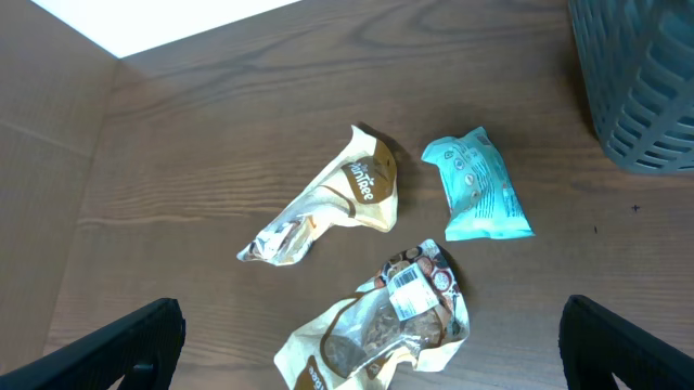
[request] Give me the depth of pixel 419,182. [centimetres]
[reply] 40.0cm
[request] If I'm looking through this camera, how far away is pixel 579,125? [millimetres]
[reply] 353mm
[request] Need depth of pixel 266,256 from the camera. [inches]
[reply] 14.8in
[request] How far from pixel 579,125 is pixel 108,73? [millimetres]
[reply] 806mm
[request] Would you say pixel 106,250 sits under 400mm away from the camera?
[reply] no
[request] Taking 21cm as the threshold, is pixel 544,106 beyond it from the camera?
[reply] yes
